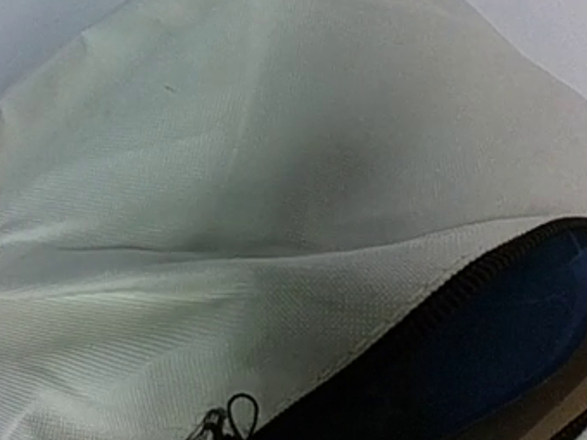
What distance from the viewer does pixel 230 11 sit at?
1.149 ft

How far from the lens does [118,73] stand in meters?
0.322

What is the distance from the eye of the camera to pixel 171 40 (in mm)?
335

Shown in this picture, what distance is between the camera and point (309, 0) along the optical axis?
0.365 metres

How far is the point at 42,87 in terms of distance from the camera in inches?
12.23

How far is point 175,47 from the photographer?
333 millimetres

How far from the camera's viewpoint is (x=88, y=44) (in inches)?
12.81

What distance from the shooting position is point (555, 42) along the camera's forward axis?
0.372 meters

